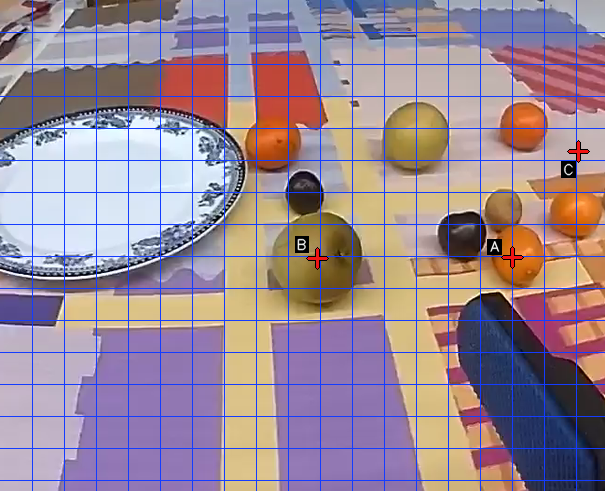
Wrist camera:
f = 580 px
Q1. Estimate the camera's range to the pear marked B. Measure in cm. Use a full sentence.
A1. From the lens, the pear marked B is about 29.0 centimeters away.

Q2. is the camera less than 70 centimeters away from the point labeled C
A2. Yes

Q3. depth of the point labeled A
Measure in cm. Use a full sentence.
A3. The camera sees the point labeled A at a depth of 31.5 centimeters.

